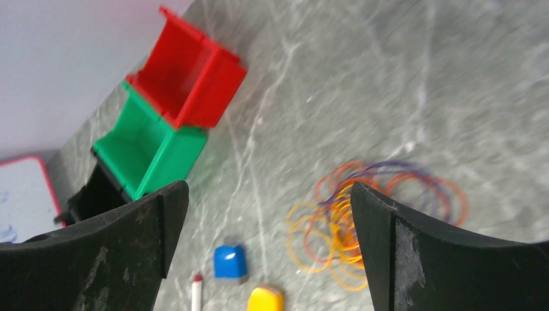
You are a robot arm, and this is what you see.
finger-to-white marker at pixel 197,282 gap (mm): 341
sideways offset of the red plastic bin at pixel 191,57 from fingertips (mm; use signs: + is right): -143
